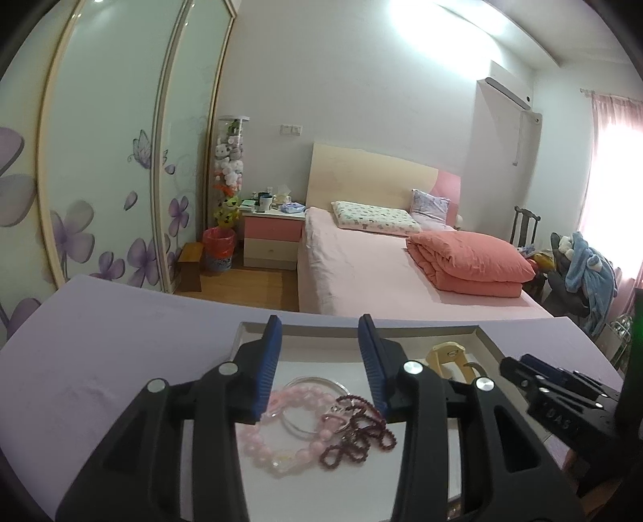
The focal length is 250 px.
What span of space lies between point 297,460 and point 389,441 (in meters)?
0.082

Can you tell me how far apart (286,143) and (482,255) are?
1675mm

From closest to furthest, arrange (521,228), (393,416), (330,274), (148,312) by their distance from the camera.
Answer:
(393,416) < (148,312) < (330,274) < (521,228)

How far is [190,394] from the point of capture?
0.212 ft

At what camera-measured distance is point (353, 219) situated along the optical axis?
1686 millimetres

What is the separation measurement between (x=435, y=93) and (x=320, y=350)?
2.501m

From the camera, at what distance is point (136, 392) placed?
16.4 cm

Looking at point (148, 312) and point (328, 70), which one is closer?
point (148, 312)

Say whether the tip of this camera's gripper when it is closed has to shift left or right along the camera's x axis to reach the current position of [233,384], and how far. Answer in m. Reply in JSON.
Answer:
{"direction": "left", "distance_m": 0.029}

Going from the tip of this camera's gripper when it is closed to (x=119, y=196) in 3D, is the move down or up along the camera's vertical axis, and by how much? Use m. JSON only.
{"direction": "up", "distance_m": 0.323}

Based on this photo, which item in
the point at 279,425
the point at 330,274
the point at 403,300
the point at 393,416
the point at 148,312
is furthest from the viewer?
the point at 330,274

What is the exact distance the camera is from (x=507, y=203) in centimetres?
227.1

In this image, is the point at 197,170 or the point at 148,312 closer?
the point at 148,312

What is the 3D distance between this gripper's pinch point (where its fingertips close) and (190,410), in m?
0.082

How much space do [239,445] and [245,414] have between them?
5.55 inches

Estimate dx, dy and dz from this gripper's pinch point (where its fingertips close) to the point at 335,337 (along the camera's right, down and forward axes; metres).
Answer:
(0.017, 0.050, 0.140)

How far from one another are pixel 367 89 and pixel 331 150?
0.675 m

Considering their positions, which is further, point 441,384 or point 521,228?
point 521,228

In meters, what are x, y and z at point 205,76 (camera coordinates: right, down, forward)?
(-0.859, -1.384, 1.302)

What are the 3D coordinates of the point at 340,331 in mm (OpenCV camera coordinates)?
(22, 78, 270)

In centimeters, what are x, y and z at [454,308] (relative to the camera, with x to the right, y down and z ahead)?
(60.8, 21.4, 98.8)

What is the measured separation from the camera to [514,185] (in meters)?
2.190

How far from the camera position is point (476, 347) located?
28.8 cm

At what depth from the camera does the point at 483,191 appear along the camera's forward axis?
2.190m

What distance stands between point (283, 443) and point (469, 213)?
2.763 m

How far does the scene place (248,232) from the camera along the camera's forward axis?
1.810 metres

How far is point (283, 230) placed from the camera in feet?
5.968
